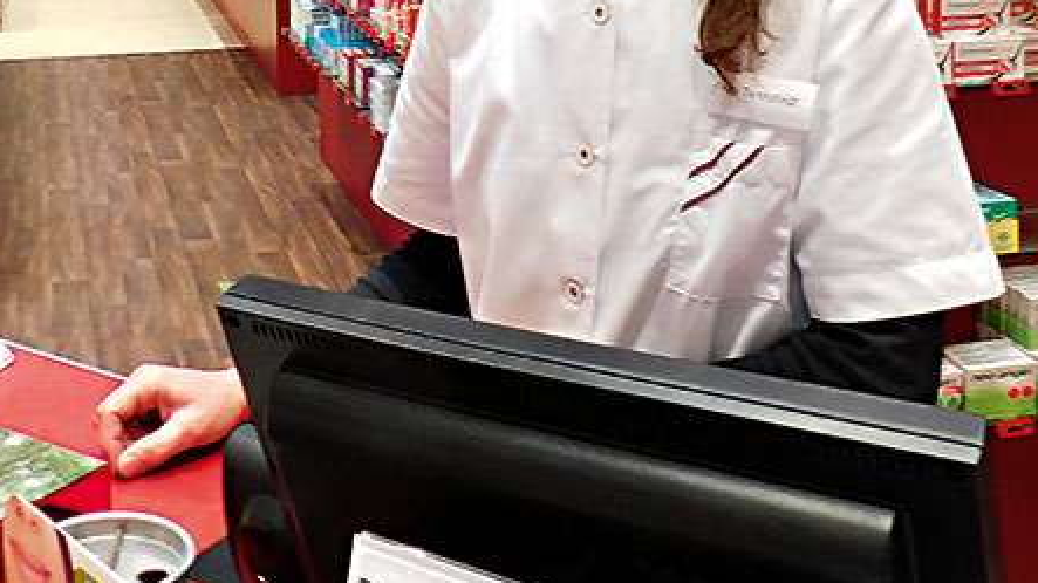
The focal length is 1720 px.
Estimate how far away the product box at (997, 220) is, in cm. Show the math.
Edge pixels: (983, 184), (1003, 256)
Real size ~ 13.4 cm
Apparent size = sqrt((1003 - 983)**2 + (256 - 184)**2) = 75 px
Depth = focal length * real size / apparent size = 1720 * 13.4 / 75 = 307.3 cm
